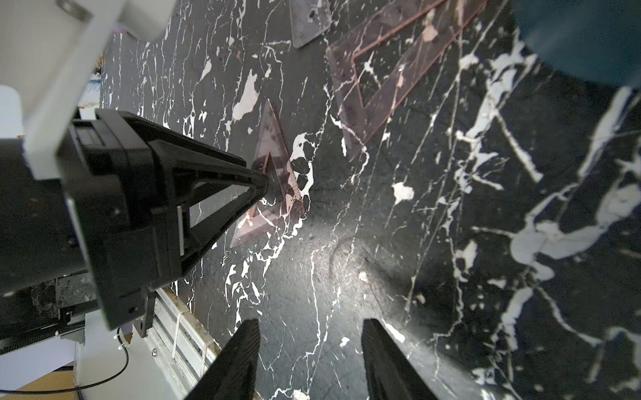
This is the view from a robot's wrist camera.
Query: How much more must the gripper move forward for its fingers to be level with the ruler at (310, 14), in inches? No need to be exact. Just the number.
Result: 5
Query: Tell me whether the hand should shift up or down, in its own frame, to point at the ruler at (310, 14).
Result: up
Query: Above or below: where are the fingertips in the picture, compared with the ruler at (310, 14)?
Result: Below.
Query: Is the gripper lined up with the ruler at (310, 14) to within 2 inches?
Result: No.
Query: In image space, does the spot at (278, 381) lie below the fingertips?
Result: Yes.
